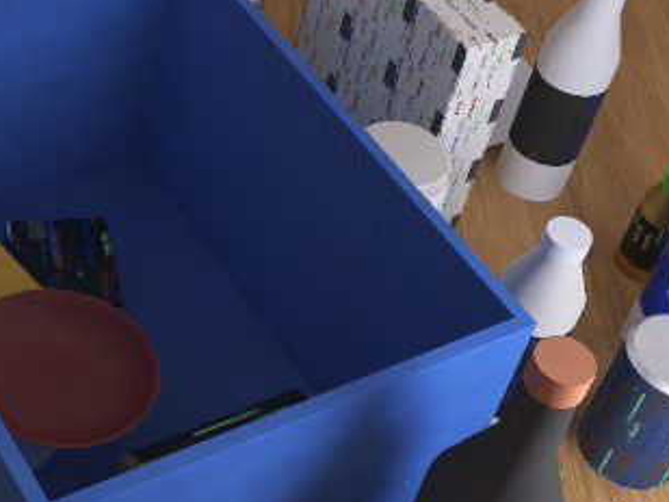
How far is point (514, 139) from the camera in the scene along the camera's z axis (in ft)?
3.886

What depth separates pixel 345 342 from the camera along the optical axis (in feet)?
3.140

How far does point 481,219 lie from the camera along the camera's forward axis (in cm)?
117.8

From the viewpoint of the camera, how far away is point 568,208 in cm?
120.9

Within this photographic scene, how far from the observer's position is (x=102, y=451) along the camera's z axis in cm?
94.0

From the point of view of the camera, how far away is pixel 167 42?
3.428 ft

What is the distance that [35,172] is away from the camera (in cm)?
107.7

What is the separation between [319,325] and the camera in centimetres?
97.9

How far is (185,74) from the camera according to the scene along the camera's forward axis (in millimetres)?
1037
